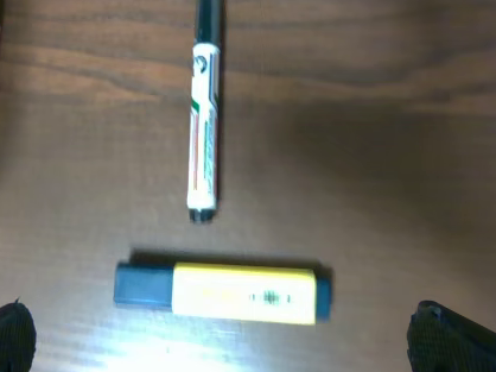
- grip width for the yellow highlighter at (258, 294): 27 mm
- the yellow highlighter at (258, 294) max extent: 115 mm
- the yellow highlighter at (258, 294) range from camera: 201 mm
